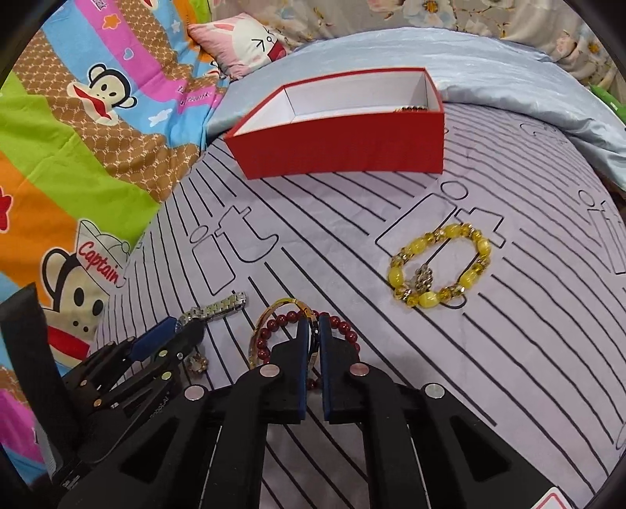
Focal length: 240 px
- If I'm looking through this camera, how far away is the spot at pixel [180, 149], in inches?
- 16.5 inches
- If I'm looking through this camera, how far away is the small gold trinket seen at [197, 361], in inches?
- 6.5 inches
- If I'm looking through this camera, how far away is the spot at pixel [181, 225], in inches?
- 11.0 inches
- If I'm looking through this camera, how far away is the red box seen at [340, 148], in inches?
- 8.4 inches
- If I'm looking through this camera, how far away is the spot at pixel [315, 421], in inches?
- 4.9 inches
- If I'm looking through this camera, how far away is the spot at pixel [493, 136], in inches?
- 8.1 inches
